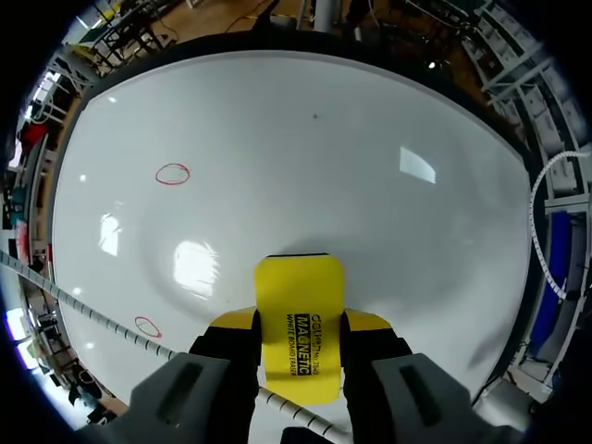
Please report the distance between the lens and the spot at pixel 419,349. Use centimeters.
About 13.8 cm
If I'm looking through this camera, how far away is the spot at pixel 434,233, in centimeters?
About 14.2 cm
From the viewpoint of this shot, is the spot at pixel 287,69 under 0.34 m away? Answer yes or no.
Yes
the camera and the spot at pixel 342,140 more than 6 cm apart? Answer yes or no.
Yes
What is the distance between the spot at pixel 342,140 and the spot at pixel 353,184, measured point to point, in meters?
About 0.038 m
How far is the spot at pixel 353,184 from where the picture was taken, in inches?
About 5.6 in
